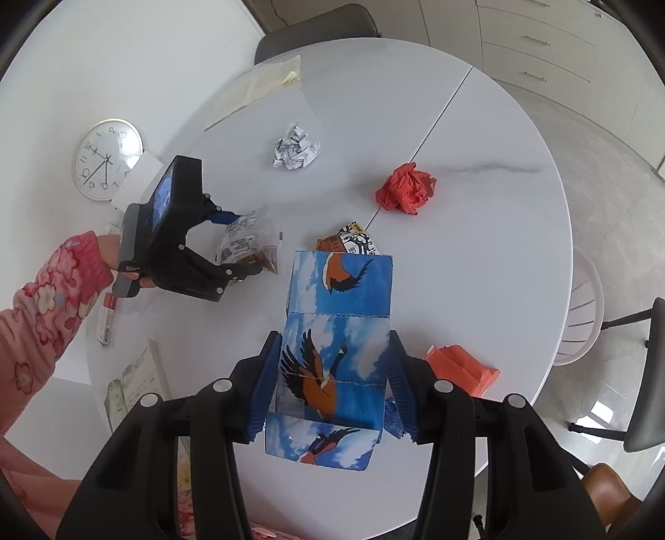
how far between point [254, 234] and the bag at [245, 232]
(in cm)
1.2 cm.
I'm trying to tell which is farther from the camera, the orange folded paper at [461, 369] or the bag at [245, 232].
a) the orange folded paper b) the bag
b)
Find the distance between point [175, 147] and the camera.
a) 35.3 cm b) 62.7 cm c) 111.4 cm
b)
